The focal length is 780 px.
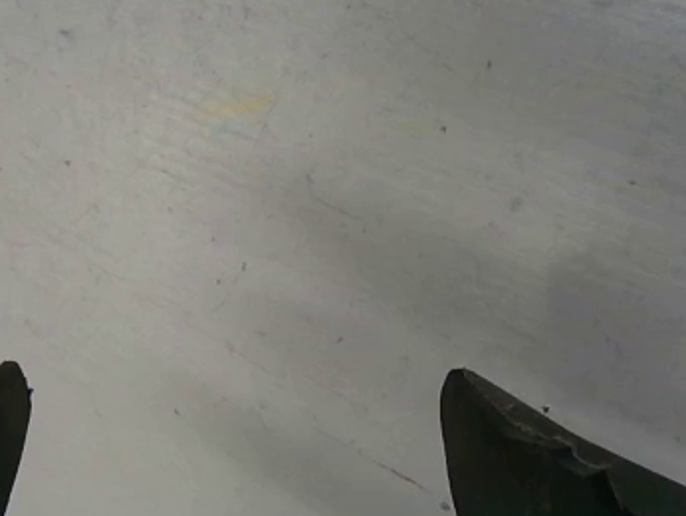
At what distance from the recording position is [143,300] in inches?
9.46

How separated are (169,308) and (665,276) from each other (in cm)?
13.8

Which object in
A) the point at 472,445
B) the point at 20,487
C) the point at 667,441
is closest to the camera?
the point at 472,445

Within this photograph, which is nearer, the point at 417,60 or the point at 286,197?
the point at 417,60

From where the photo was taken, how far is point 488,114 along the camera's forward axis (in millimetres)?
181

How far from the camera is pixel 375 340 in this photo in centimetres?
20.7

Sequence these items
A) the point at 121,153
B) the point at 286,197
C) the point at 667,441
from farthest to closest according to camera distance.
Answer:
the point at 121,153 → the point at 286,197 → the point at 667,441

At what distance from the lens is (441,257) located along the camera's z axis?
0.19 m

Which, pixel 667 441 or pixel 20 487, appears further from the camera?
pixel 20 487

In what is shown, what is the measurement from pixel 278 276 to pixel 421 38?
7.3cm

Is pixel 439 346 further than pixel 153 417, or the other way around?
pixel 153 417

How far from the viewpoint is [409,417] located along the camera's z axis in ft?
0.68

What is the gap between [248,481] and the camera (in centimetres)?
23.8

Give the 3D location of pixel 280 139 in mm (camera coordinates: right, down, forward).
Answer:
(-17, -31, 206)

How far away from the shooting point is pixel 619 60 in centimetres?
16.7

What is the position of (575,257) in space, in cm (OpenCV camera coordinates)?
(5.1, 0.0, 17.9)

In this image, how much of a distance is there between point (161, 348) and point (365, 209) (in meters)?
0.09

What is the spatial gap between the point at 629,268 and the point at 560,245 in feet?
0.05

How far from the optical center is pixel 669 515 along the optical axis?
0.267 feet

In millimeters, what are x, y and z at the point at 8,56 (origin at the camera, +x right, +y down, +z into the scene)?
(-107, -65, 242)

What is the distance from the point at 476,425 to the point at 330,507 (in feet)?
0.36

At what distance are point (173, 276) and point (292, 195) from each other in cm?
5.0

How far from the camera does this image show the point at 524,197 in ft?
0.60
